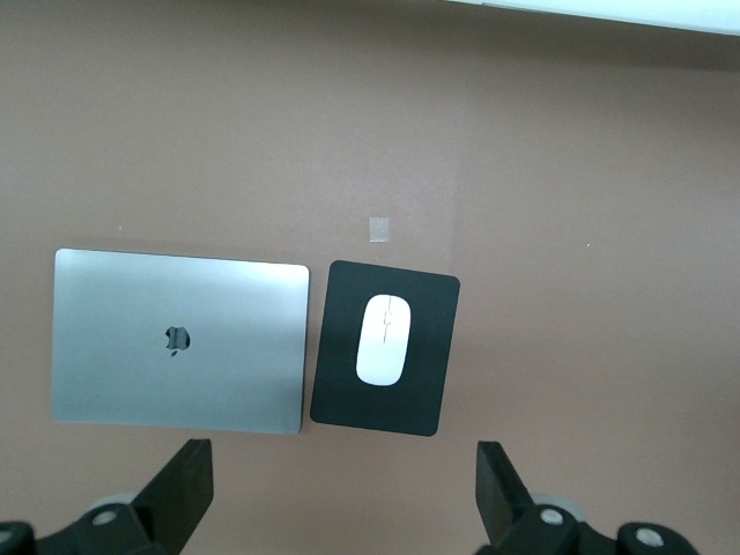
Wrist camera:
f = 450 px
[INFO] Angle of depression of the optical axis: 86 degrees
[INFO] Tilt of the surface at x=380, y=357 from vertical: 90 degrees
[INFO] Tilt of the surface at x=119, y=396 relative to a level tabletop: 2 degrees
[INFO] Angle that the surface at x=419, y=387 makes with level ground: 0 degrees
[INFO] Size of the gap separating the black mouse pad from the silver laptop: 1.1 cm
